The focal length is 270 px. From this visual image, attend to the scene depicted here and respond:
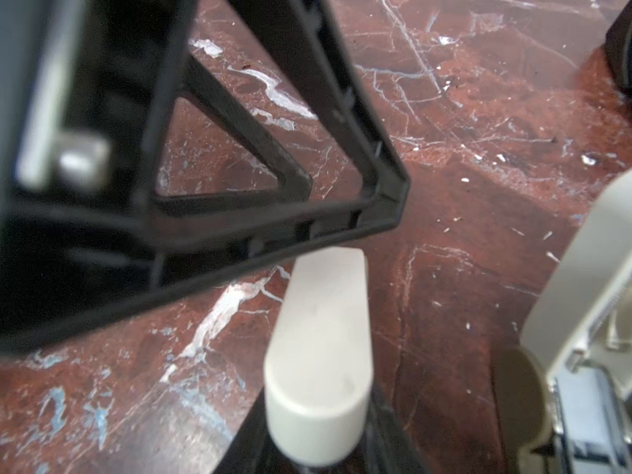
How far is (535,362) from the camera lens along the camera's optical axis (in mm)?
79

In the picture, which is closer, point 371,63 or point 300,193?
point 300,193

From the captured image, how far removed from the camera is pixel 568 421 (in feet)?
0.242

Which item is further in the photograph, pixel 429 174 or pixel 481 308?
pixel 429 174

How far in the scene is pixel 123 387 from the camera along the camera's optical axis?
10.6 centimetres

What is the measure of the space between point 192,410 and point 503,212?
15.7 centimetres

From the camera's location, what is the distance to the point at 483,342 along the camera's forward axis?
0.103 metres

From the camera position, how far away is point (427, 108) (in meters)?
0.166

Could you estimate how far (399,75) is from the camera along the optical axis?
0.183m

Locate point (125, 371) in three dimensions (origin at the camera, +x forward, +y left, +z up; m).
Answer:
(0.108, 0.077, -0.051)

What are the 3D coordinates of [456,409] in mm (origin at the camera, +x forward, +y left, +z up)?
(94, -50, -57)

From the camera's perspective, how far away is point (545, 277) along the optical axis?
4.44 inches

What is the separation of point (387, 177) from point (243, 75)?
17.4cm

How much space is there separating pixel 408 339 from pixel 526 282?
0.186 ft

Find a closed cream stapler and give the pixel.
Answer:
(321, 328)

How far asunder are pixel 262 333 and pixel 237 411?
27 millimetres

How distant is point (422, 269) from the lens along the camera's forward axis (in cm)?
11.8

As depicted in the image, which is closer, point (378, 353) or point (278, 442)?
point (278, 442)
